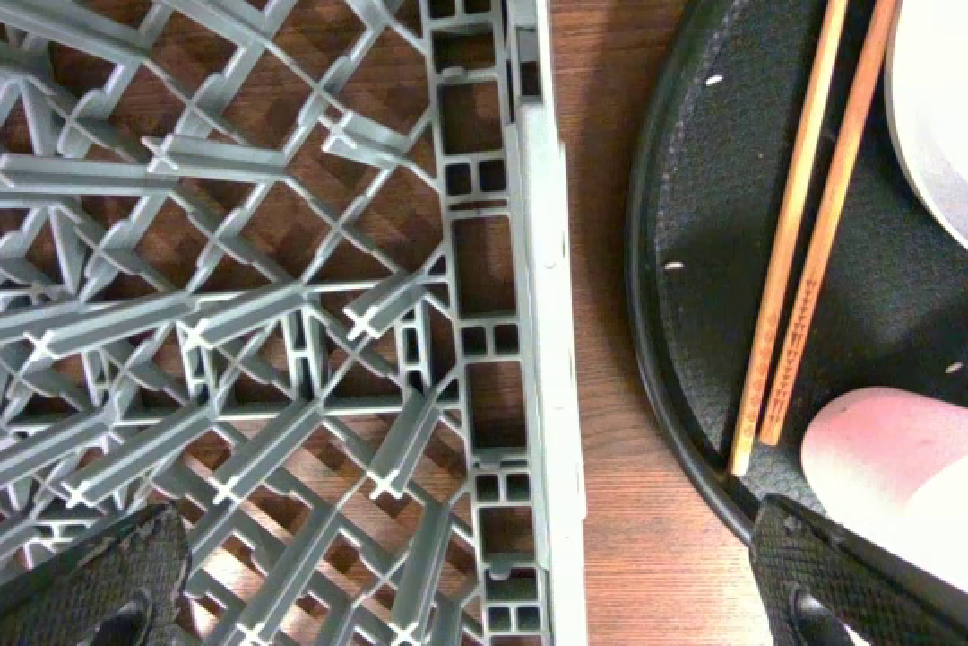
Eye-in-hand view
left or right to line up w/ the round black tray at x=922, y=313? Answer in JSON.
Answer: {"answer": "right"}
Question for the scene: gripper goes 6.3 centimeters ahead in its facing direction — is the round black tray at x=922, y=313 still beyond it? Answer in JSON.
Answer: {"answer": true}
